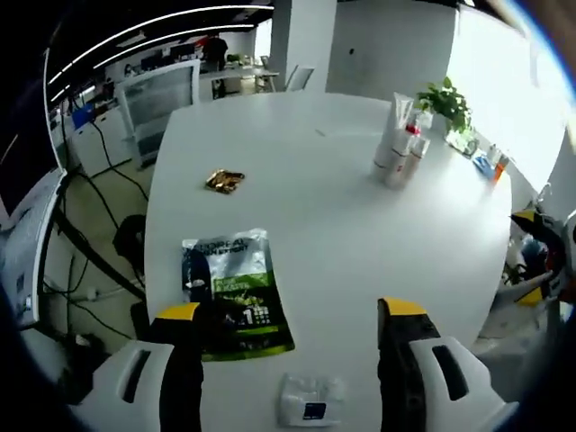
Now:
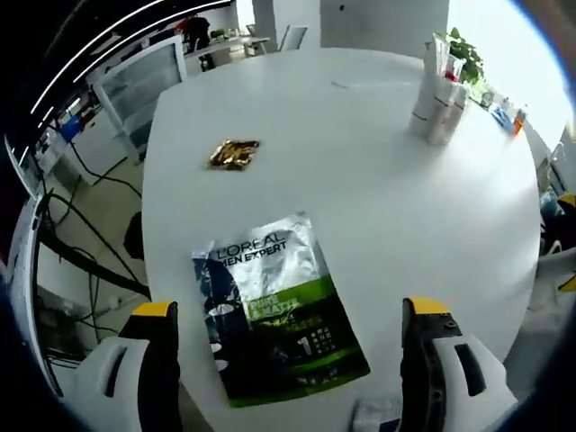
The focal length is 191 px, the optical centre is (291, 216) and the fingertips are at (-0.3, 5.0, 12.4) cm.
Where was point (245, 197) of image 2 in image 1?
[226, 213]
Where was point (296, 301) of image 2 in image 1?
[247, 284]
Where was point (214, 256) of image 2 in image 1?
[198, 247]
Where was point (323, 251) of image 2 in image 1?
[271, 255]
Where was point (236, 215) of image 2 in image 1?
[217, 224]
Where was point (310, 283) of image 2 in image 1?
[259, 274]
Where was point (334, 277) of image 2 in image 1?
[275, 273]
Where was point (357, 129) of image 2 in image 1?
[323, 172]
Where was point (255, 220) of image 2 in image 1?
[229, 230]
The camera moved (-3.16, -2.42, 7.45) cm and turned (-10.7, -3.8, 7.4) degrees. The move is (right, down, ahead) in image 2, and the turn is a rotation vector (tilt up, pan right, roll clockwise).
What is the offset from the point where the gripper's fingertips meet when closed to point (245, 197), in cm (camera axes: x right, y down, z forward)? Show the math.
Same point in image 1: (226, 213)
Lens distortion: small
Without the rotation = (226, 213) rotated by (10.7, 3.8, -7.4) degrees = (237, 185)
Shift in y = 185 − 197 = -12 px
Pixels from centre = 185 − 216 = -31 px
Depth = (focal length × move down − pixels from centre × move ahead) ÷ shift = (191 × (-2.42) − (-31) × 7.45) ÷ (-12) = (-462.22 − (-230.95)) ÷ (-12) = -231.27 ÷ (-12) = 19.3 cm
Right of the camera ≈ -4.8 cm
Down from the camera ≈ -1.9 cm
From the fingertips = (right, down, depth) − fingertips = (-4.8, -1.9, 19.3) − (-0.3, 5.0, 12.4) = (-4.5, -6.9, 6.9) cm
Would the fingertips close on that exact spot? no
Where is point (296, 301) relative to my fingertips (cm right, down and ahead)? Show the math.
Same point in image 1: (247, 284)
Lens distortion: small
Without the rotation = (247, 284) rotated by (10.7, 3.8, -7.4) degrees = (268, 249)
Shift in y = 249 − 301 = -52 px
Pixels from centre = 249 − 216 = 33 px
Depth = (focal length × move down − pixels from centre × move ahead) ÷ shift = (191 × (-2.42) − 33 × 7.45) ÷ (-52) = (-462.22 − 245.85) ÷ (-52) = -708.07 ÷ (-52) = 13.6 cm
Right of the camera ≈ 0.4 cm
Down from the camera ≈ 6.6 cm
From the fingertips = (right, down, depth) − fingertips = (0.4, 6.6, 13.6) − (-0.3, 5.0, 12.4) = (0.7, 1.6, 1.2) cm
Would the fingertips close on that exact spot? maybe
